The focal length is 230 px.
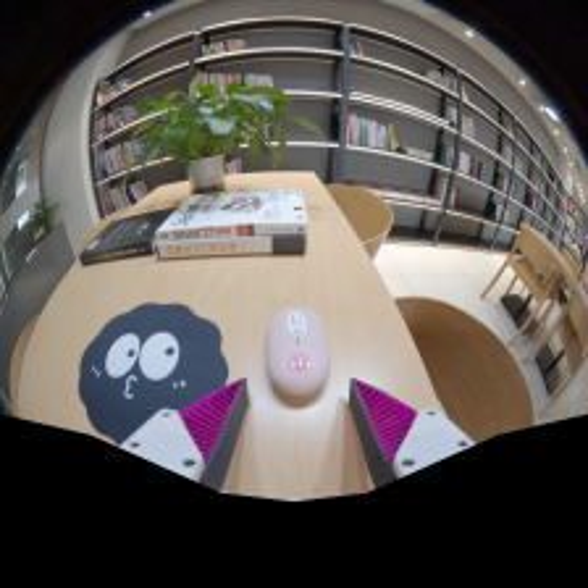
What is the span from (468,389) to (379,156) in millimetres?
2096

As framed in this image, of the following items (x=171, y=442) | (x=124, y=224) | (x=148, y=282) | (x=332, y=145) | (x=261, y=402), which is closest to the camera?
(x=171, y=442)

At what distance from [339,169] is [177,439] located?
177.7 cm

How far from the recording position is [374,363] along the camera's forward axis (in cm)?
22.6

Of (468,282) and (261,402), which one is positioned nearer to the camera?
(261,402)

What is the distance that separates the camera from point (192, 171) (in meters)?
0.478

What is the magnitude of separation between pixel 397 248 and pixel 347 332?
1.964 metres

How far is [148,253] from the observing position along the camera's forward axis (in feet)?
1.245

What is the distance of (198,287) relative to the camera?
0.309 metres

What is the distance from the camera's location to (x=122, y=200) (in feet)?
5.185

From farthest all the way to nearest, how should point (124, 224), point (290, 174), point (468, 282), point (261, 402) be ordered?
1. point (468, 282)
2. point (290, 174)
3. point (124, 224)
4. point (261, 402)

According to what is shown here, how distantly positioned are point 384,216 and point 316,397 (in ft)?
1.921

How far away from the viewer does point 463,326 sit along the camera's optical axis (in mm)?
301

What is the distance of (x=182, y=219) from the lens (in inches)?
14.64

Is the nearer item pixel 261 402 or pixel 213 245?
pixel 261 402

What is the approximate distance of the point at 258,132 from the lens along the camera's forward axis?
0.429m

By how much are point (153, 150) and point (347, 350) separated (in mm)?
549

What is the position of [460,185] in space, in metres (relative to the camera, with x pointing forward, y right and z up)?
(1.846, 1.879, 1.224)

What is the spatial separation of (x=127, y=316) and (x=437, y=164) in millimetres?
2228

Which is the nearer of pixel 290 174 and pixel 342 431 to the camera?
pixel 342 431

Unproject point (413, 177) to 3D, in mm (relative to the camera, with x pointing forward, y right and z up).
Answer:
(1862, 1194, 1166)

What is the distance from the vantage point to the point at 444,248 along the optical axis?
2.030 m

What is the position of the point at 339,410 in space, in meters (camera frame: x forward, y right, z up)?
(0.187, 0.041, -0.107)
